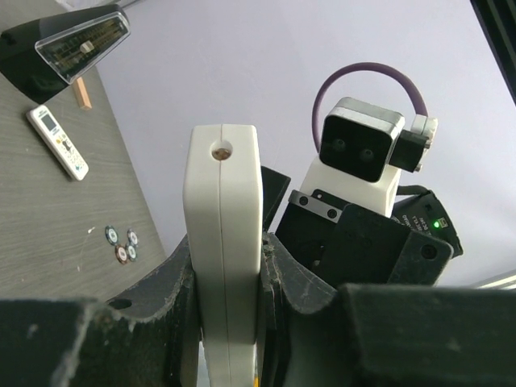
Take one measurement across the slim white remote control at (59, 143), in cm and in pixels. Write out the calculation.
Actual span: about 13.0 cm
Edge pixels: (34, 108), (83, 177)
Apparent span = sqrt((83 - 34)^2 + (177 - 108)^2) = 85 px
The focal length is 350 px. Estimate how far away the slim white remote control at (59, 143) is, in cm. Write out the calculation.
Depth = focal length * actual span / apparent span = 350 * 13.0 / 85 = 53.5 cm
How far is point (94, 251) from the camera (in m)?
0.59
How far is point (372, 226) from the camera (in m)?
0.20
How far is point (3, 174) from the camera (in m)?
0.46
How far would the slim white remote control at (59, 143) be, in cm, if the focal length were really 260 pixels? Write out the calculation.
Depth = focal length * actual span / apparent span = 260 * 13.0 / 85 = 39.8 cm
